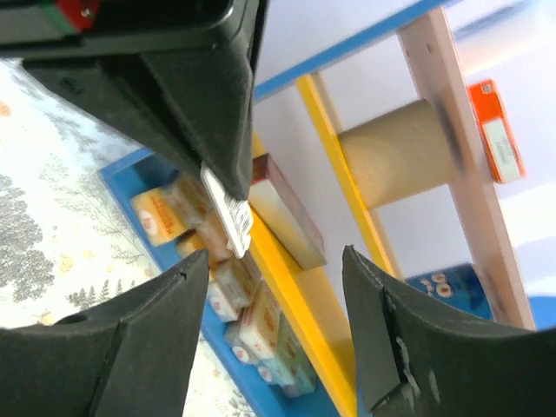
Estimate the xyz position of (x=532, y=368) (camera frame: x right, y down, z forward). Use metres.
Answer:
(0.032, 0.020, 0.042)

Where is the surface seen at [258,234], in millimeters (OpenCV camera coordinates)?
(-25, 28, 433)

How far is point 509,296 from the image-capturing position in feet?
1.300

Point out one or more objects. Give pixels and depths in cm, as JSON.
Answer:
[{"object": "plate", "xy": [228, 210], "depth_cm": 13.3}]

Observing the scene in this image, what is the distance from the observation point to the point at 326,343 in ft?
1.697

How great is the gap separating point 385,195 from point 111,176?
33.3cm

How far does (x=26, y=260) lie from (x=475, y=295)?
52.6cm

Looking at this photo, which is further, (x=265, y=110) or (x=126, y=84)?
(x=265, y=110)

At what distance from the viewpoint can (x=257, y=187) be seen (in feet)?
1.365

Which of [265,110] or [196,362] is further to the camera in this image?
[265,110]

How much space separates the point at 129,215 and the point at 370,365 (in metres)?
0.394

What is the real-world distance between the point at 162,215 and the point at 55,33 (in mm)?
387

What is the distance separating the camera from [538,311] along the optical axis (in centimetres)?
55.5

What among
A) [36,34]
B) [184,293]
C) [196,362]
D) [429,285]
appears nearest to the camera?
[36,34]

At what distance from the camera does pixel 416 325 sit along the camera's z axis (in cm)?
7.0

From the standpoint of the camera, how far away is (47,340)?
0.150ft

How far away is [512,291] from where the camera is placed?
377mm

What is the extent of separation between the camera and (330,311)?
0.597m
